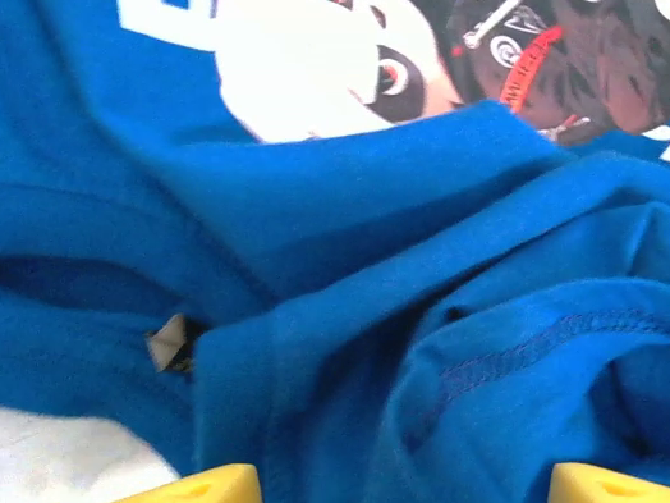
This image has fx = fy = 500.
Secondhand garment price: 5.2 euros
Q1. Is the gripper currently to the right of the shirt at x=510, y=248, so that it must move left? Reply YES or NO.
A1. NO

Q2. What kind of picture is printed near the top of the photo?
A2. It is a cartoon-style print showing part of a face with a large eye.

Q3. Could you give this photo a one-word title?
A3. Fabric

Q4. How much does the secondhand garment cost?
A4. 5.2 euros

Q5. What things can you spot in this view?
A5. Crumpled blue printed cloth, a small shiny dark object, yellow gripper tips

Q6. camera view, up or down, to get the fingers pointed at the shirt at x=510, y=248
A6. Up

